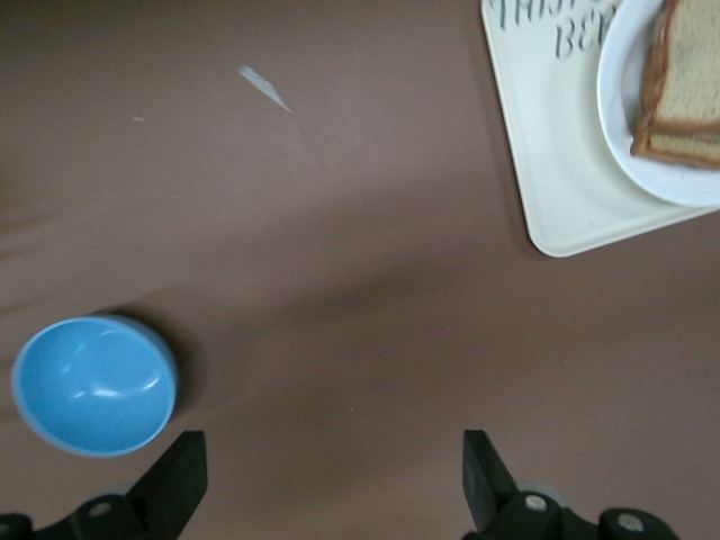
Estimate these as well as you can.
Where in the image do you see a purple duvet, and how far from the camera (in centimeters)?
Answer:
not in this picture
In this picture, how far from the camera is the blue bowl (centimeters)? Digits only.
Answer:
41.7
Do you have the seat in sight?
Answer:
nope
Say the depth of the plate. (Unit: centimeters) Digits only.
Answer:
40.7
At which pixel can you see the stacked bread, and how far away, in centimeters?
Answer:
686,79, 35.3 centimeters
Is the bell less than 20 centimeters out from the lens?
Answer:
not found
